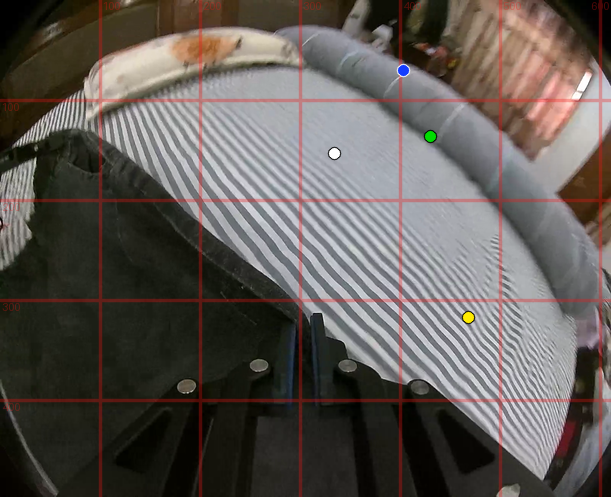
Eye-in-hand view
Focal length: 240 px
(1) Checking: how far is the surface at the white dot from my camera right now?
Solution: 13.6 inches
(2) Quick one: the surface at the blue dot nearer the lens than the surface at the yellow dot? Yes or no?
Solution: No
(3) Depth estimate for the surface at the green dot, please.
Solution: 19.8 inches
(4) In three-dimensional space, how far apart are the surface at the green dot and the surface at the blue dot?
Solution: 9.2 inches
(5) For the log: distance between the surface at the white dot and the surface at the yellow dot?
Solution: 12.6 inches
